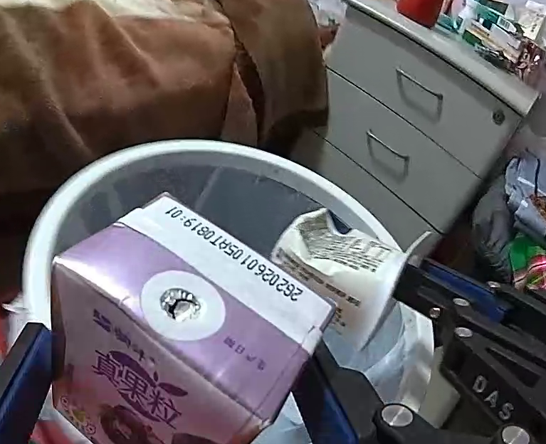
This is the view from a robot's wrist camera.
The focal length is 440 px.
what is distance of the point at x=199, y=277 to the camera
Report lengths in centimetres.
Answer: around 9.2 cm
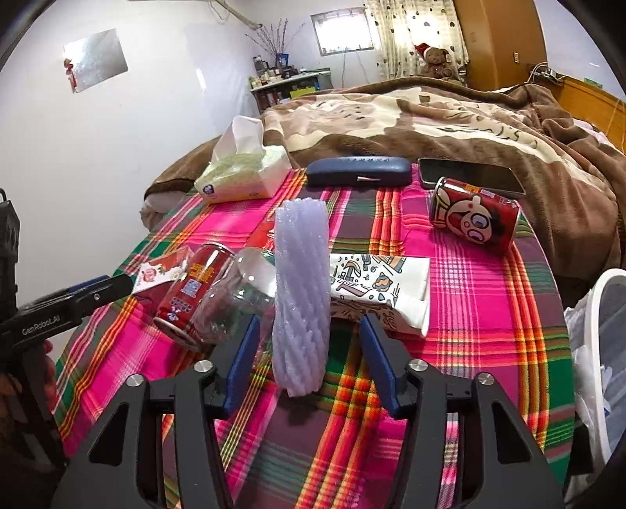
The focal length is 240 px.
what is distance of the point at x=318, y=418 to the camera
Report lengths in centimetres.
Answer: around 12.6 cm
